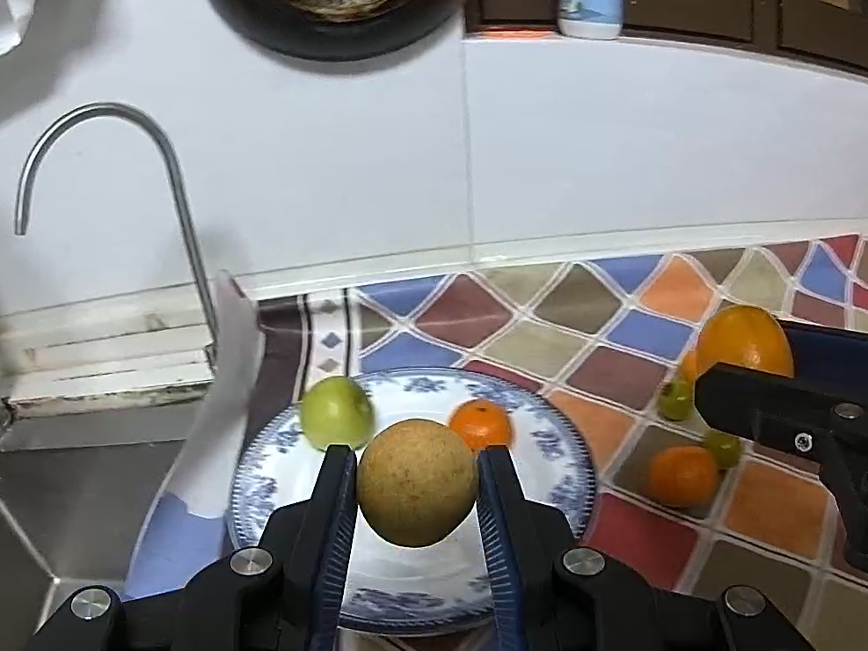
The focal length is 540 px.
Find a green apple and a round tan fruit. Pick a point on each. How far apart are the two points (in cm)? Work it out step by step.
Green apple: at (337, 413), depth ~ 33.0 cm
Round tan fruit: at (416, 496), depth ~ 10.7 cm
Offset in the image plane ~ 5.3 cm
Depth offset = 33.0 - 10.7 = 22.3 cm
Straight-line distance = sqrt(offset in the image plane**2 + depth offset**2) = sqrt(5.3**2 + 22.3**2) = 22.9 cm
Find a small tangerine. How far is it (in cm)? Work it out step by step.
Position in the image: (480, 423)
Opposite edges: (462, 404), (504, 446)
Size in the image = sqrt((504 - 462)**2 + (446 - 404)**2) = 59 px
Real size ~ 3.7 cm
Depth = focal length * real size / size in the image = 540 * 3.7 / 59 = 33.9 cm
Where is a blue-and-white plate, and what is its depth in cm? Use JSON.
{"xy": [559, 461], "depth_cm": 31.7}
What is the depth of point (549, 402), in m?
0.361
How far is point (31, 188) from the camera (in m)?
0.243
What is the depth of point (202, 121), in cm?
40.4
